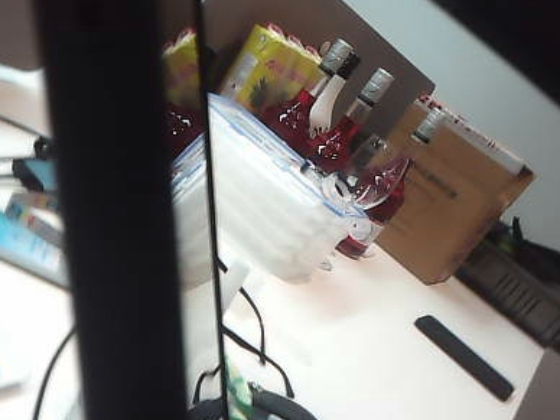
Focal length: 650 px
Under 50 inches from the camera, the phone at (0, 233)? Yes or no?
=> yes
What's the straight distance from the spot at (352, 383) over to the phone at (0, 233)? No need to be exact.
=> approx. 15 inches
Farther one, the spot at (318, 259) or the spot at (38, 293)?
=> the spot at (318, 259)
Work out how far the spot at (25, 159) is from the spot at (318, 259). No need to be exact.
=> approx. 16 inches
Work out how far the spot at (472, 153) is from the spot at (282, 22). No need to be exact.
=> approx. 17 inches
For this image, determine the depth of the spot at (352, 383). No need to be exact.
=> approx. 27 inches
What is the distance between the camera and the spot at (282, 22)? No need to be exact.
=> approx. 44 inches
